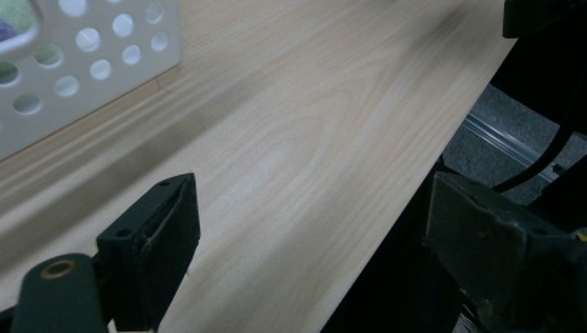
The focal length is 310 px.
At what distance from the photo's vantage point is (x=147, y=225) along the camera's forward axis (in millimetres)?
64

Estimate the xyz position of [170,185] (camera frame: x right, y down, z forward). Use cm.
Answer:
(-3.1, 0.5, 7.7)

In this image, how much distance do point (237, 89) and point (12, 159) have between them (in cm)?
10.3

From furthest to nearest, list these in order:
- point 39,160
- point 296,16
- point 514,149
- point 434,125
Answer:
point 514,149
point 296,16
point 434,125
point 39,160

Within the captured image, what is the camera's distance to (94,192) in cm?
12.5

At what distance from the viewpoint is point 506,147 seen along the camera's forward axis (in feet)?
3.366

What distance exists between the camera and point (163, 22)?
0.138 metres

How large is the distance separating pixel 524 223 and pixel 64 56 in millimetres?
153

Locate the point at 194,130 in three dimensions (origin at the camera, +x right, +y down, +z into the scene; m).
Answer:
(-0.048, -0.017, 0.150)

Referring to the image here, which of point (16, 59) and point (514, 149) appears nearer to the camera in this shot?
point (16, 59)

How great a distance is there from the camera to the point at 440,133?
0.181 m

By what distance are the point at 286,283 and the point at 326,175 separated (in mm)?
55

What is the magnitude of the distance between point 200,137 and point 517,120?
127.4cm

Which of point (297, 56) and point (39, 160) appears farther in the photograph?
point (297, 56)

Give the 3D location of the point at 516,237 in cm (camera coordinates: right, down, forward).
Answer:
(4.7, 1.5, 6.5)

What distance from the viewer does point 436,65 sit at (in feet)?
0.700

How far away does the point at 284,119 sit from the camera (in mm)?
164

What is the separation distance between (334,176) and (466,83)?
0.418 ft

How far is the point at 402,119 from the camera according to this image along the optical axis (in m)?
0.181

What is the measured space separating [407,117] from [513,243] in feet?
0.414

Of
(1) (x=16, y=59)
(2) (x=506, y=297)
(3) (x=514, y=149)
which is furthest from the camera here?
(3) (x=514, y=149)

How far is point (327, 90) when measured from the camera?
18.1 cm
